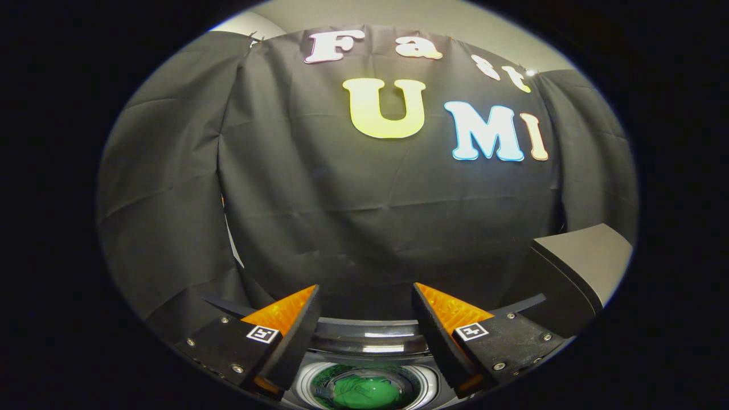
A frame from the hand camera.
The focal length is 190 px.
At what distance from the camera does the surface at (520, 282) appear, in cm?

~75 cm.

At what distance from the camera does the small square black-and-white tag at (262, 333) appear, in cm?

~6 cm.

At what distance from the camera does the surface at (487, 111) appear, in cm?

~58 cm.

At what distance from the camera does the surface at (478, 117) appear, in cm?

~59 cm.

At what distance from the camera does the surface at (315, 173) appear, in cm?

~59 cm.

At what distance from the camera does the surface at (318, 99) appear, in cm?

~54 cm.

The surface at (372, 273) — depth, in cm?

~69 cm.

